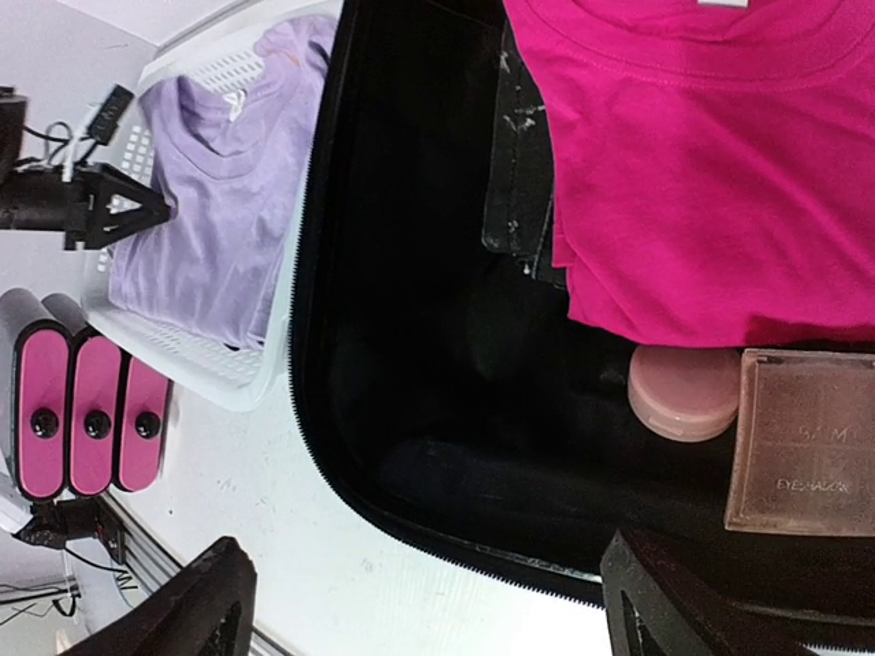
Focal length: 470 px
Tell me if the tool tip is pointed at the round compact with no more than 50 mm of miss. Format: JSON
=> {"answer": false}
gripper to the white basket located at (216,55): go left or go right? Format: JSON
=> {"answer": "left"}
How much more forward travel do the fingers need to be level with the white basket in mm? No need to be exact. Format: JSON
=> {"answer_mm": 321}
how much to nudge the hand left or right for the soft purple cloth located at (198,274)
Measure in mm. No need to be exact. Format: JSON Use signs: + is right.
=> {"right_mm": -186}
Say the depth of the soft purple cloth. Measure in mm. No need to be exact. Format: JSON
=> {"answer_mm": 349}
Based on the wrist camera, what up or down move of the end effector aligns it with the white basket in mm? No need to be exact. Format: JSON Use signs: + is up.
=> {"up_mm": 152}
